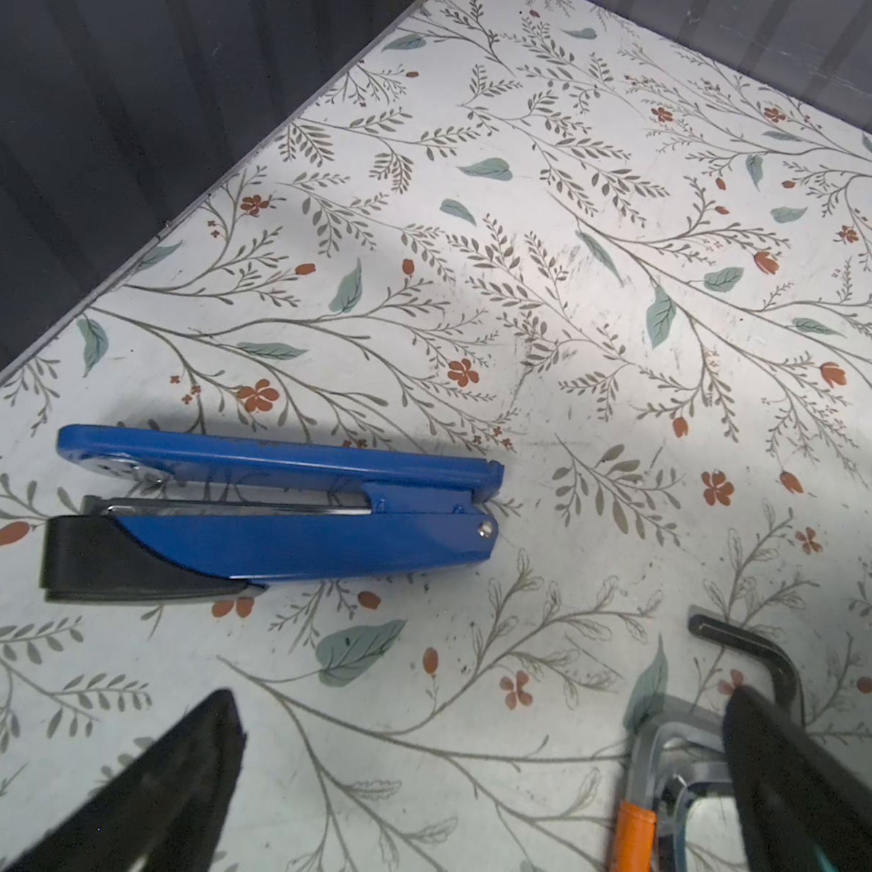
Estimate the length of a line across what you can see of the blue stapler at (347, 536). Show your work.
Actual size ≈ 13.7 cm
Edge pixels: (83, 513), (491, 549)
Apparent size = √((491 - 83)² + (549 - 513)²) = 410 px
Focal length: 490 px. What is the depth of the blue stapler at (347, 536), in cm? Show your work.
Depth = focal length × actual size / apparent size = 490 × 13.7 / 410 = 16.4 cm
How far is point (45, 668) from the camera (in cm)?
16.2
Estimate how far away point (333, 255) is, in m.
0.249
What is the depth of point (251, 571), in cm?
16.0
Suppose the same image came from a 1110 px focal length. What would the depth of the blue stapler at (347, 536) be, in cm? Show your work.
Depth = focal length × actual size / apparent size = 1110 × 13.7 / 410 = 37.1 cm
